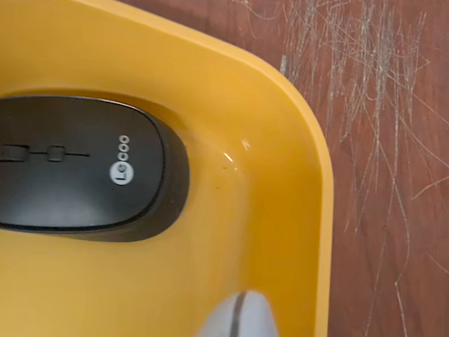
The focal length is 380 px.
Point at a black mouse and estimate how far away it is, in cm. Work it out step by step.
Location: (67, 169)
Edges: (61, 235), (79, 96)
Apparent size = sqrt((79 - 61)**2 + (235 - 96)**2) = 140 px
Physical size ~ 5.5 cm
Depth = focal length * physical size / apparent size = 380 * 5.5 / 140 = 14.9 cm
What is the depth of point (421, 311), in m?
0.240
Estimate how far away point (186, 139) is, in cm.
20.2
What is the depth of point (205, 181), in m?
0.202
